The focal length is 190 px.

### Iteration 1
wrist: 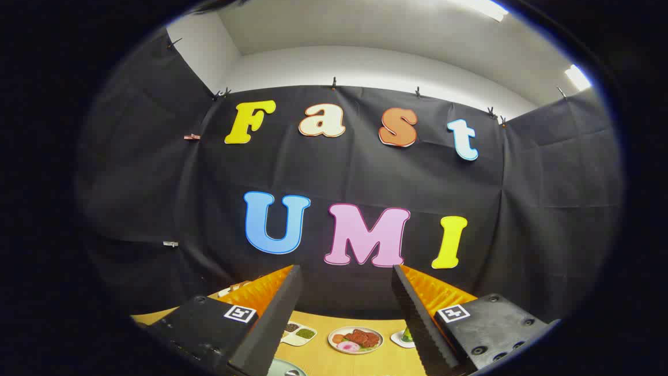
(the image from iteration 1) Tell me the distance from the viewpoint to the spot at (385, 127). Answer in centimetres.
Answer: 85.6cm

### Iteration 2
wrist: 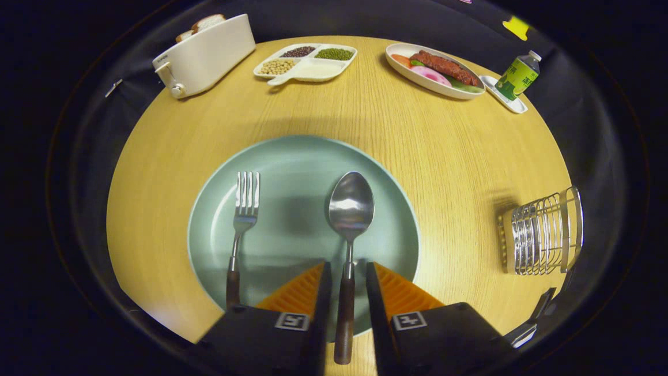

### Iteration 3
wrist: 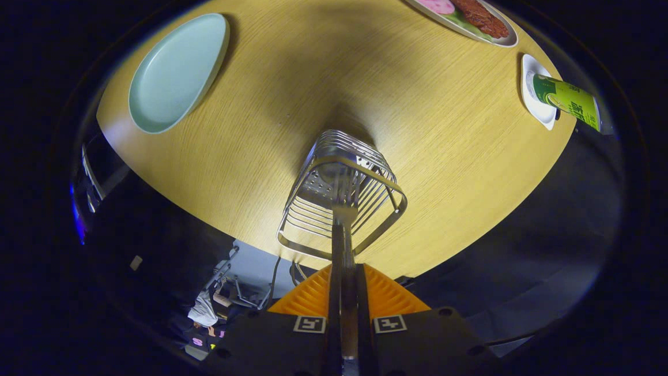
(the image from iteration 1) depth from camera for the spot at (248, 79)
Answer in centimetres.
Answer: 112.1cm

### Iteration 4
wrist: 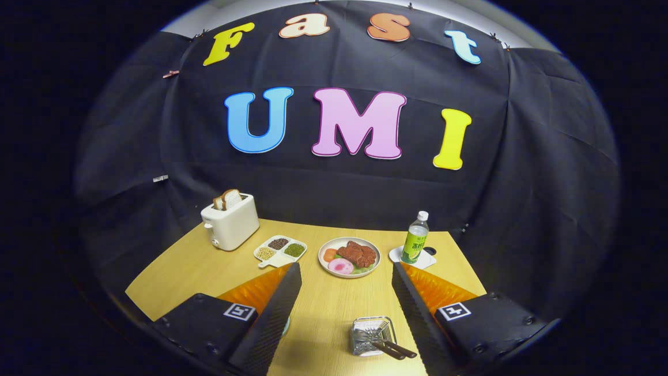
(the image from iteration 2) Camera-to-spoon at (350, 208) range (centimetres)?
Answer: 15.8cm
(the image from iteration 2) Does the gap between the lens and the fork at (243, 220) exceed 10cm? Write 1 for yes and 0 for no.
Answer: 1
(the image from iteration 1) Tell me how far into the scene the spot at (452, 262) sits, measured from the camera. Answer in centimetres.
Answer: 70.2cm
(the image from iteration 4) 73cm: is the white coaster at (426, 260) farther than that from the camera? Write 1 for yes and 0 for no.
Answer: 0
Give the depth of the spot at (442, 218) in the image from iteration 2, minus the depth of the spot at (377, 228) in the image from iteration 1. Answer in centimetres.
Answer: -58.9cm
